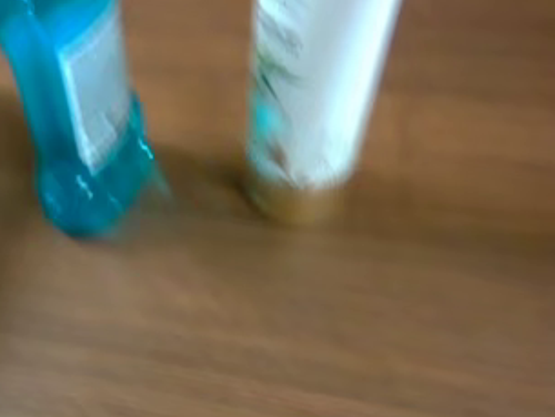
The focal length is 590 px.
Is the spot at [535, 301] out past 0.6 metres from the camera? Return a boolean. False
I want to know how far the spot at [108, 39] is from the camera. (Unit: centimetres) 22.0 centimetres or so.
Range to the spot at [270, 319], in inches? It's roughly 9.7 inches from the lens.
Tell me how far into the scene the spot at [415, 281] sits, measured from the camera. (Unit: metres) I'd say 0.267 metres.
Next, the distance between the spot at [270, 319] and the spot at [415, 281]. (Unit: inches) approx 2.7 inches
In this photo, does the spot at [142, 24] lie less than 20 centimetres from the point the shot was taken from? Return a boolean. False
